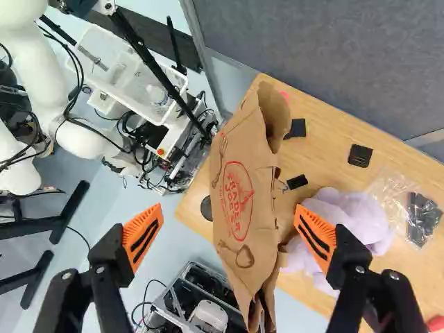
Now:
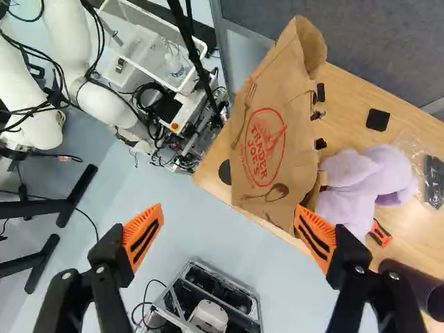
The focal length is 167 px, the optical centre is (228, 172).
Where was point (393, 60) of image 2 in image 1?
[376, 97]
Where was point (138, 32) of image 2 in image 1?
[122, 57]
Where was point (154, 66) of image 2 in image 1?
[138, 95]
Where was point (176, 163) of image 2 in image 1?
[164, 186]
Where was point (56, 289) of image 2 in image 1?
on the gripper
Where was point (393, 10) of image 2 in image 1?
[373, 53]
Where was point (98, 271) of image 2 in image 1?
on the gripper
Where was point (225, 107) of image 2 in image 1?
[214, 126]
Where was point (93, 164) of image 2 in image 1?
[85, 181]
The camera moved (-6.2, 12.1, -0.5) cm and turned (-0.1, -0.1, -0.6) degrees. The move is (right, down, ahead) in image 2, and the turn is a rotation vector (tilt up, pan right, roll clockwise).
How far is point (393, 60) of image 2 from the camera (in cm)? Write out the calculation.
In image 1: (376, 97)
Lens distortion: too large to triangulate
Depth by eye: about 47.7 cm
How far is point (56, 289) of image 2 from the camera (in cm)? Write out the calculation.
In image 1: it moves with the camera, so can't triangulate
Depth by eye: about 9.1 cm
